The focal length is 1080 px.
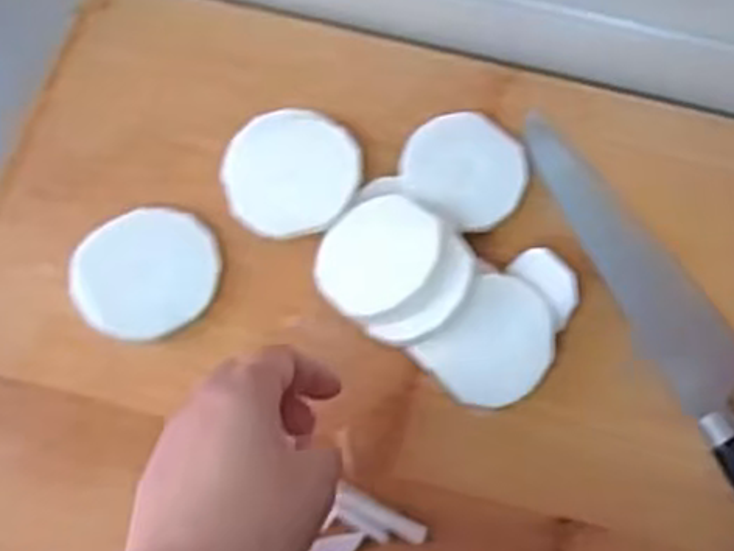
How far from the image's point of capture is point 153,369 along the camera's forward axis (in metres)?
0.600

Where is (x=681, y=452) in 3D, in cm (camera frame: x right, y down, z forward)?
(15.5, 8.8, 52.8)

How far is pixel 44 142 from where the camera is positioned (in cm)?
63.0

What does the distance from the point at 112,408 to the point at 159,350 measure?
3.7 cm

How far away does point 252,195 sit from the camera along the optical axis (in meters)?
0.597

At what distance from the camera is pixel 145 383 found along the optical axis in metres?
0.600

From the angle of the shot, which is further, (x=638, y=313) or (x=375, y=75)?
(x=375, y=75)

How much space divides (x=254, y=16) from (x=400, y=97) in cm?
9.7

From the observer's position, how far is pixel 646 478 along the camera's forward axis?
1.742 ft

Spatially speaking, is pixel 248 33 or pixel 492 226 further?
pixel 248 33

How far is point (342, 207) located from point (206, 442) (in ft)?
0.585

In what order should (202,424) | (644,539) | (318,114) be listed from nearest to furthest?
(202,424), (644,539), (318,114)

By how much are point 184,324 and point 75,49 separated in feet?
0.576

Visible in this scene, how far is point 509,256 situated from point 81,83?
25.8 cm

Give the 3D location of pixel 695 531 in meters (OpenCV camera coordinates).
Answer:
(0.159, 0.124, 0.520)

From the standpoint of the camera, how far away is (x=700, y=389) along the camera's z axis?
0.534 metres

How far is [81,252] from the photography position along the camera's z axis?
601mm

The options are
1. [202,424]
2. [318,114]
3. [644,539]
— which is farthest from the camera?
[318,114]

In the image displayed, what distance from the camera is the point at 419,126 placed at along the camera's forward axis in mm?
596

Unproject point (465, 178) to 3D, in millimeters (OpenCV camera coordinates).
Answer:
(53, -52, 579)

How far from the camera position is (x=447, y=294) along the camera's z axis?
21.52 inches

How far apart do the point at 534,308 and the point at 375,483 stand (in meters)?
0.115
